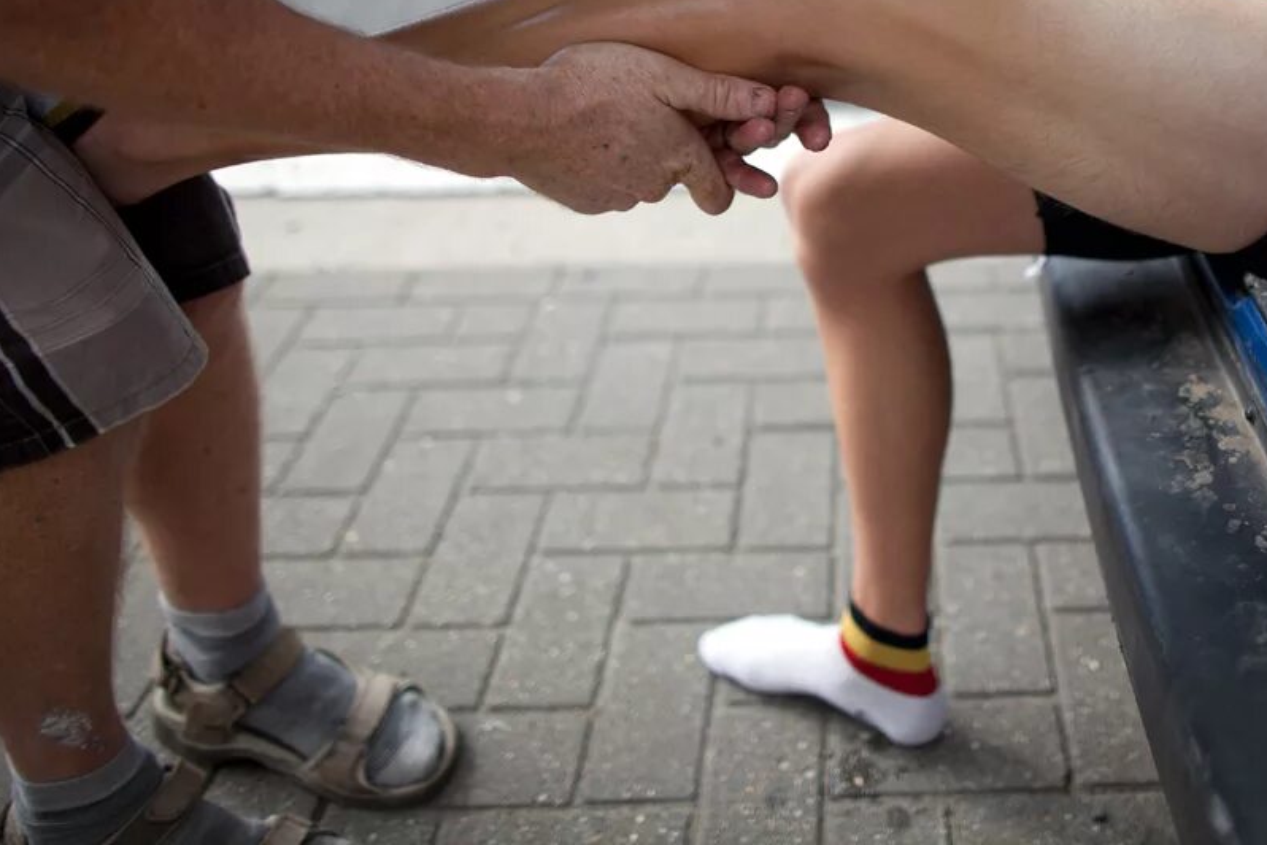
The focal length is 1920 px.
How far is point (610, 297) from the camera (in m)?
2.392
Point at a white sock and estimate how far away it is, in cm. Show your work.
Pixel: (816, 674)
Edge pixels: (707, 631), (943, 726)
Apparent size = √((943 − 707)² + (726 − 631)²) = 254 px
Actual size ≈ 22.6 cm
Distance = focal length × actual size ÷ apparent size = 1920 × 22.6 ÷ 254 = 170.8 cm
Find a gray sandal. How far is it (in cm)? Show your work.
Pixel: (326, 769)
Edge pixels: (154, 693), (451, 769)
Apparent size = √((451 − 154)² + (769 − 693)²) = 307 px
Actual size ≈ 26.3 cm
Distance = focal length × actual size ÷ apparent size = 1920 × 26.3 ÷ 307 = 164.5 cm
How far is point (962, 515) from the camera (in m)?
1.976
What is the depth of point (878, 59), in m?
1.351
